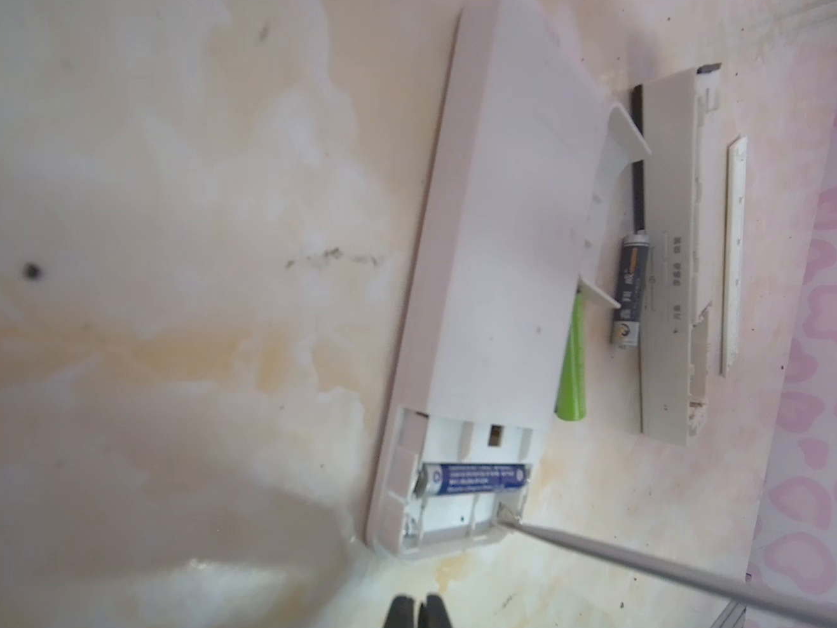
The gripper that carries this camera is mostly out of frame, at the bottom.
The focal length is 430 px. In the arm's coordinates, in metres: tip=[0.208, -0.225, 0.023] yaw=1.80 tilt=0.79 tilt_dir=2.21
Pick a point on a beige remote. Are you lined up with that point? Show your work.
Beige remote: pixel (673, 260)
Spot straight below the gripper: (363, 586)
Gap right in the image ≈ 0.146 m
Gap up in the image ≈ 0.080 m
Image right, in the arm's axes = (cos(yaw), sin(yaw)) = (cos(1.80), sin(1.80)) = (-0.227, 0.974)
Image up, in the arm's axes = (-sin(yaw), cos(yaw)) = (-0.974, -0.227)
Move = gap right × image right + gap up × image up = 0.146 × (-0.227, 0.974) + 0.080 × (-0.974, -0.227) = (-0.111, 0.124) m
Goal = tip + move = (0.208, -0.225) + (-0.111, 0.124) = (0.097, -0.101) m
Distance to move = √((-0.111)² + 0.124²) = 0.166 m
Lined up (within 0.02 m)? 0.166 ≥ 0.02, so no
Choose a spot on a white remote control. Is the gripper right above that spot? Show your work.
White remote control: pixel (487, 260)
Spot straight below the gripper: (363, 586)
Gap right in the image ≈ 0.024 m
Gap up in the image ≈ 0.073 m
Image right, in the arm's axes = (cos(yaw), sin(yaw)) = (cos(1.80), sin(1.80)) = (-0.227, 0.974)
Image up, in the arm's axes = (-sin(yaw), cos(yaw)) = (-0.974, -0.227)
Move = gap right × image right + gap up × image up = 0.024 × (-0.227, 0.974) + 0.073 × (-0.974, -0.227) = (-0.077, 0.007) m
Goal = tip + move = (0.208, -0.225) + (-0.077, 0.007) = (0.131, -0.218) m
Distance to move = √((-0.077)² + 0.007²) = 0.077 m
Lined up (within 0.02 m)? 0.077 ≥ 0.02, so no
